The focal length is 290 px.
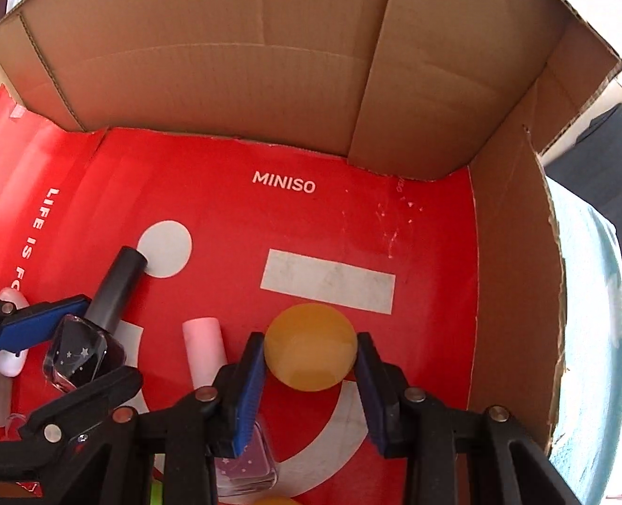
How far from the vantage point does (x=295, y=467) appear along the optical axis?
0.342ft

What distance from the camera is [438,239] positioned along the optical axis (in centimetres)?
14.3

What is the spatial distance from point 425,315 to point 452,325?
1.6 centimetres

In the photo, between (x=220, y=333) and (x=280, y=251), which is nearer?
(x=220, y=333)

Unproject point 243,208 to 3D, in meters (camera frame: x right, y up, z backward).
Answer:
(-0.036, 0.024, -0.149)

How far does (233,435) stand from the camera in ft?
0.204

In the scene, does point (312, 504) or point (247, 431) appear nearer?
point (247, 431)

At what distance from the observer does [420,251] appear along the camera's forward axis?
14.6 cm

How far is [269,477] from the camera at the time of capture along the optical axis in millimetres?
87

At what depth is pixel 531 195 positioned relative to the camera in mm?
85

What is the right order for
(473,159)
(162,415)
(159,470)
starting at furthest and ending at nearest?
(473,159)
(159,470)
(162,415)

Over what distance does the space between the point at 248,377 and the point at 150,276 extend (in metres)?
0.082

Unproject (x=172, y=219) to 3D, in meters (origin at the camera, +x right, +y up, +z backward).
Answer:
(-0.075, 0.019, -0.143)

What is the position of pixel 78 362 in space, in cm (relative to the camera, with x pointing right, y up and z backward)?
(-9.9, -4.5, -8.6)

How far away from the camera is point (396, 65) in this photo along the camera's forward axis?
98 millimetres

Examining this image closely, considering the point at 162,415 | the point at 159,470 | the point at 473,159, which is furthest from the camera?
the point at 473,159

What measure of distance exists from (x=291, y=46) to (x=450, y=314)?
5.51 inches

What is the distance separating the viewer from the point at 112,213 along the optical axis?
5.50 inches

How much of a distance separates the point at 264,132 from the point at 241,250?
7.0 cm

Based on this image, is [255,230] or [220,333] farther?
[255,230]

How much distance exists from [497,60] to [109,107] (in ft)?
0.728

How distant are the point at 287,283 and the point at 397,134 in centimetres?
9.4

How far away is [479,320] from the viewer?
0.347 ft
